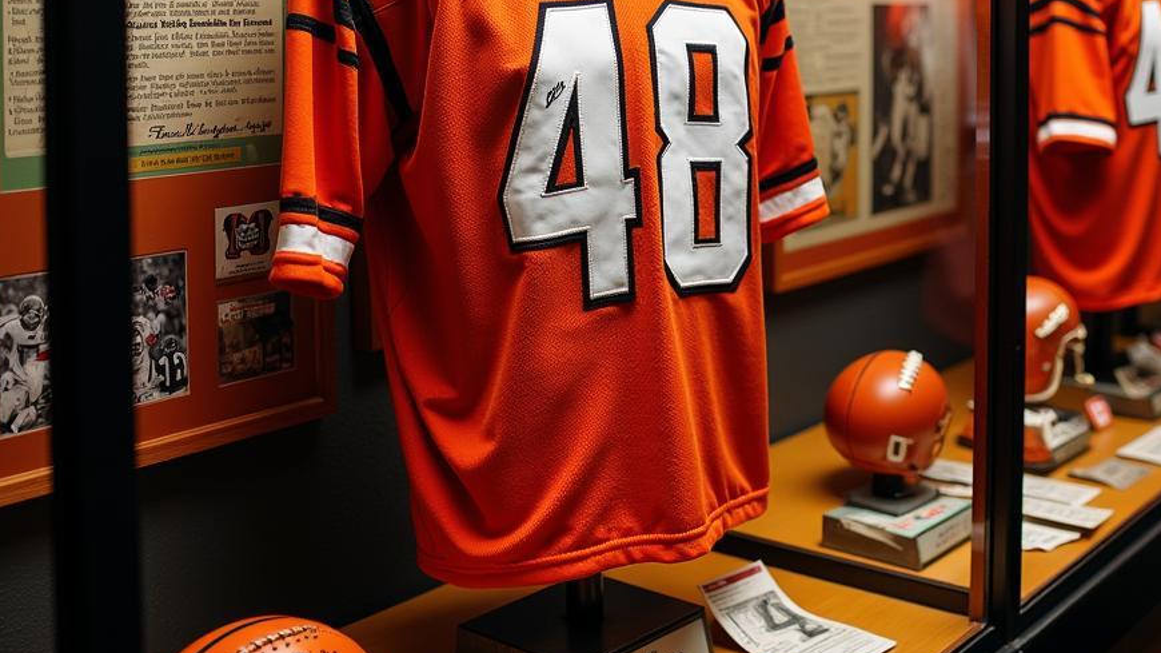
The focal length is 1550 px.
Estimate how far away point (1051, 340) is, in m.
2.404
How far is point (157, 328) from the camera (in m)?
1.507
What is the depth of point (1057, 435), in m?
2.449
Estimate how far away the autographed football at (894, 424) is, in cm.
207.4
